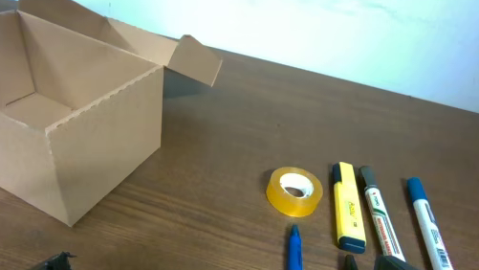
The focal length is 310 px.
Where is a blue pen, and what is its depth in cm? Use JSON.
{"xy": [295, 258], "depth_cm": 26.3}
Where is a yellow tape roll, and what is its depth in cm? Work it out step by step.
Pixel: (291, 178)
Edge pixels: (271, 180), (318, 203)
Size in the image = sqrt((318 - 271)**2 + (203 - 180)**2) = 52 px
Real size ~ 5.2 cm
Depth = focal length * real size / size in the image = 310 * 5.2 / 52 = 31.0 cm
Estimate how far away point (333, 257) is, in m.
0.283
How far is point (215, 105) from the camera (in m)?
0.443
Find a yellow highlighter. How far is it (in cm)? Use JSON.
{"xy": [350, 226], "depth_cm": 29.6}
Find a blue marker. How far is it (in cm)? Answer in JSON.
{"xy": [435, 249], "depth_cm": 29.0}
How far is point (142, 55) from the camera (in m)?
0.441
